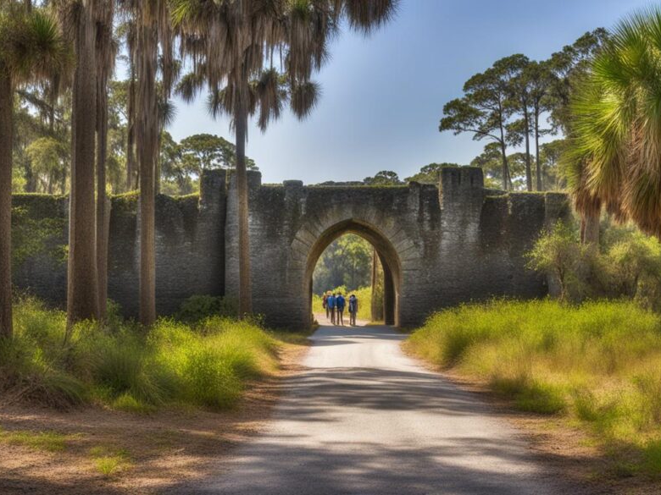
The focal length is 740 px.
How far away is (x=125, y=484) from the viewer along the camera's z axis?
6.04 metres

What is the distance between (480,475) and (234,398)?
5000mm

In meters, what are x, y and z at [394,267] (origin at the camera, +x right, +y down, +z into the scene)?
(2.67, 0.85, 31.10)

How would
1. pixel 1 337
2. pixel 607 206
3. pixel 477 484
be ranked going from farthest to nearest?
pixel 607 206 > pixel 1 337 > pixel 477 484

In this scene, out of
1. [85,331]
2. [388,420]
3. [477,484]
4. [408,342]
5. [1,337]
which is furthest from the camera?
[408,342]

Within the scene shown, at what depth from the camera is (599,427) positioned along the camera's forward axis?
27.6ft

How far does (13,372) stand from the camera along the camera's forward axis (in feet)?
30.8

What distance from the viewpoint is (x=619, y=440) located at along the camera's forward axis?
25.4 ft

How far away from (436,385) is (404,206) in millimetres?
15831

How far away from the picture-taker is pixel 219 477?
6.25m

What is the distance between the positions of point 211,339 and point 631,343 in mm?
7974

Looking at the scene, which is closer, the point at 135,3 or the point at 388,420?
the point at 388,420

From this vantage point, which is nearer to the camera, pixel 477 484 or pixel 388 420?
pixel 477 484

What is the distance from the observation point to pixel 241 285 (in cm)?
2172

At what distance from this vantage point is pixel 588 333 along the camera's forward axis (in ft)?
48.7

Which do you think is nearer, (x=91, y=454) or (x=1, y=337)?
(x=91, y=454)

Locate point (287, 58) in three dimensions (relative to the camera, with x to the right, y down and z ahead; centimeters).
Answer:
(-123, -543, 2136)

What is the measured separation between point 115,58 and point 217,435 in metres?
14.7

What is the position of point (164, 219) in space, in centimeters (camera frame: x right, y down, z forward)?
(-621, -105, 2781)

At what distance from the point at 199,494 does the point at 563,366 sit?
8.49 meters

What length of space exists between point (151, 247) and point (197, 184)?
4309 cm

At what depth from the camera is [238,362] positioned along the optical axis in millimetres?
13120

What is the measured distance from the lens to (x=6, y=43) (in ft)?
39.1
